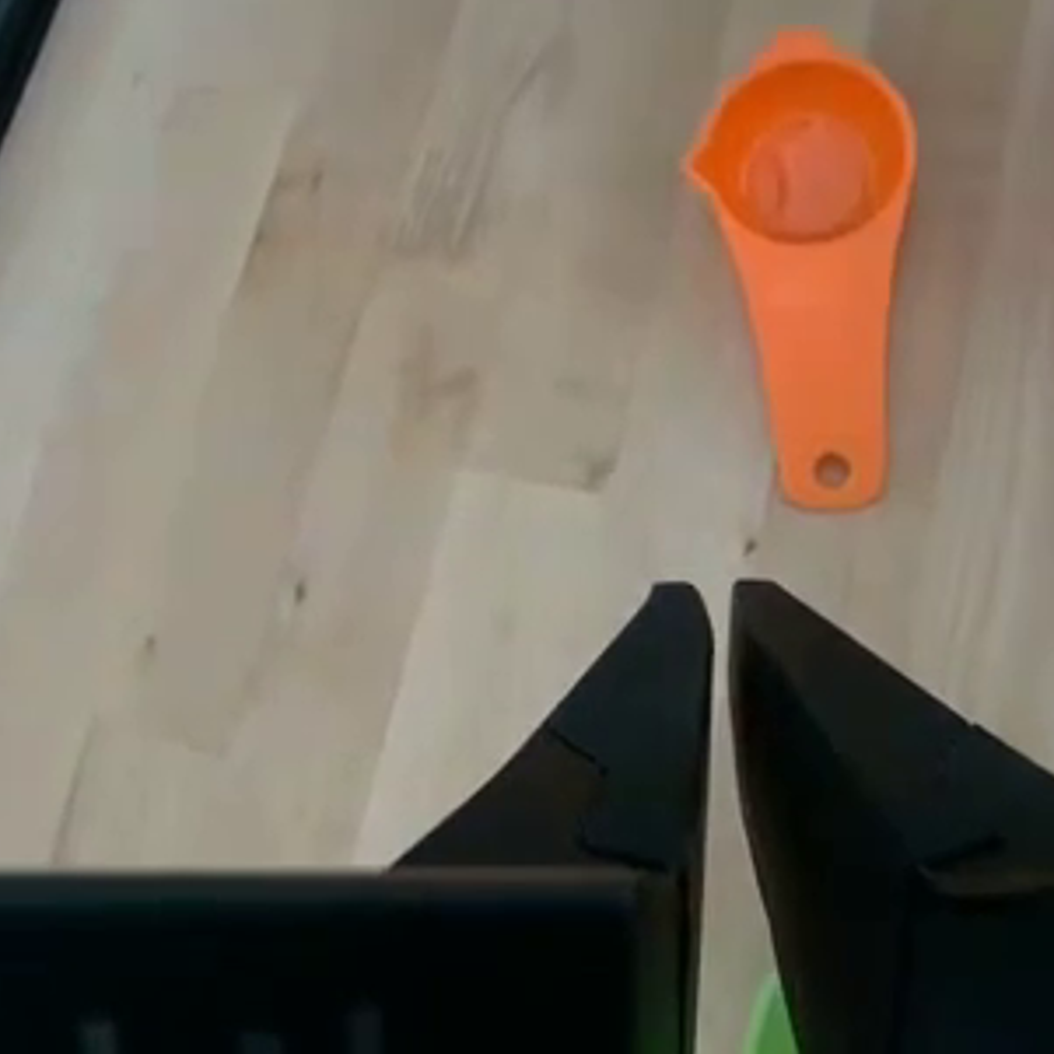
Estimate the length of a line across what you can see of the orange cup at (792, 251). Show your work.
Actual size ≈ 12.2 cm
Endpoints: (775, 445), (812, 34)
Size in the image = sqrt((812 - 775)^2 + (445 - 34)^2) = 413 px
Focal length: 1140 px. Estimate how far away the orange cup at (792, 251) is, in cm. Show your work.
Distance = focal length * actual size / size in the image = 1140 * 12.2 / 413 = 33.7 cm
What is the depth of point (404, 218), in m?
0.383
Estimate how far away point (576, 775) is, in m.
0.067
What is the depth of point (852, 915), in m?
0.067
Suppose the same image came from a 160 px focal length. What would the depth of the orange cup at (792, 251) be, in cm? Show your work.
Distance = focal length * actual size / size in the image = 160 * 12.2 / 413 = 4.7 cm
